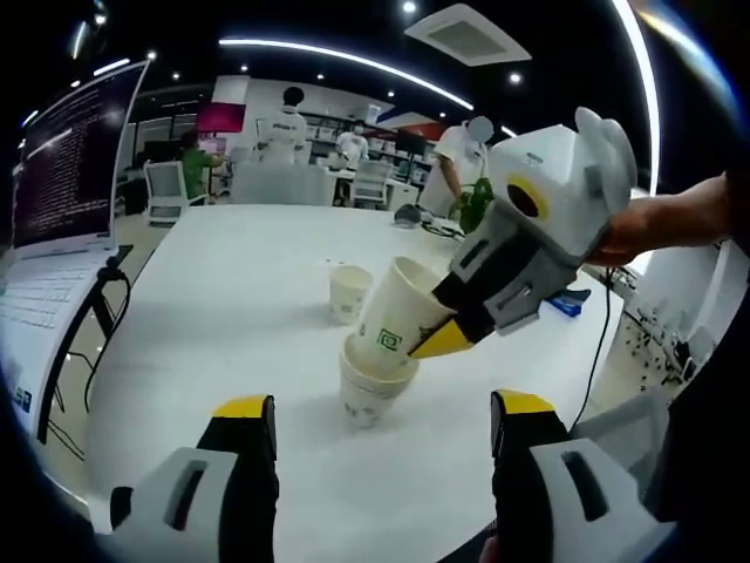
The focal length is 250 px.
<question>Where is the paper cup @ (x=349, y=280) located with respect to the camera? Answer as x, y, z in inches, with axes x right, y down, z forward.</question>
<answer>-2.0, -0.2, 15.9</answer>
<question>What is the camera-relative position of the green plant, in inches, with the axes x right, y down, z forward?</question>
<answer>12.6, -10.9, 31.4</answer>
